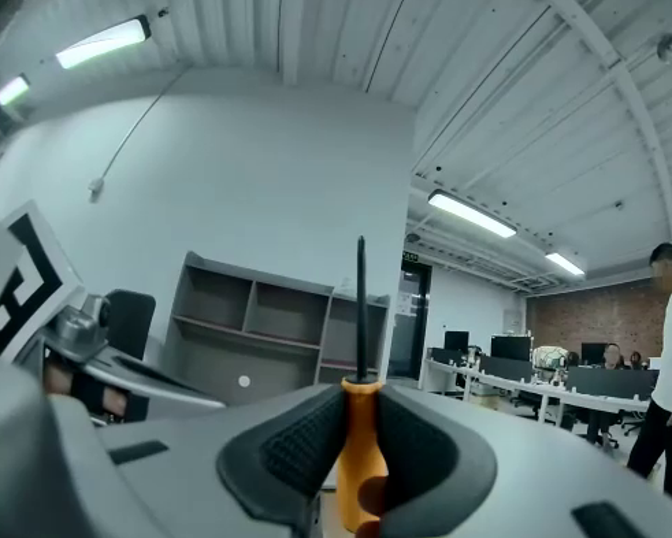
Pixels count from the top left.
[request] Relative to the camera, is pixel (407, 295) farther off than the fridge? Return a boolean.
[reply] I don't see the fridge anywhere in the frame.
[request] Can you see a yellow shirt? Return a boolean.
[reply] False
[request] What depth does the camera see the screwdriver at?
[reply] 0.090 meters.
